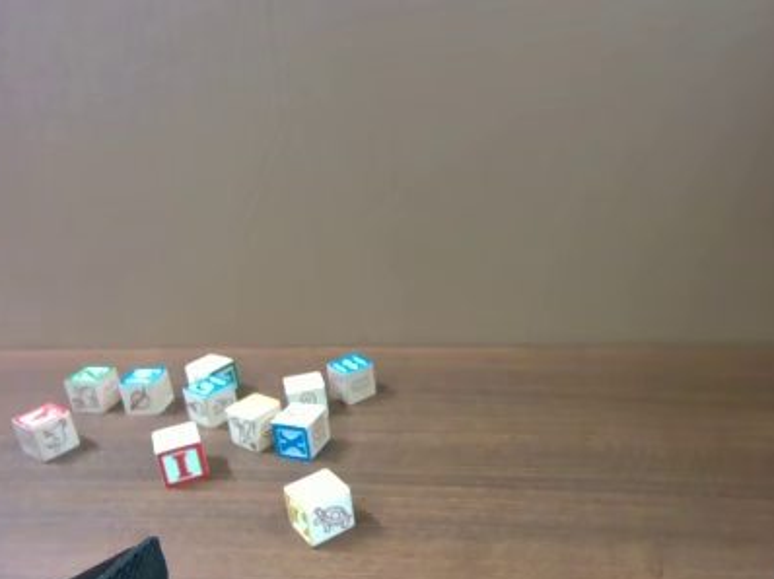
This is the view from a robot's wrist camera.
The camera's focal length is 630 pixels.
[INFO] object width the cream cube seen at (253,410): 1.4 inches
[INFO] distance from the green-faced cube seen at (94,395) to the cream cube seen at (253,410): 6.7 inches
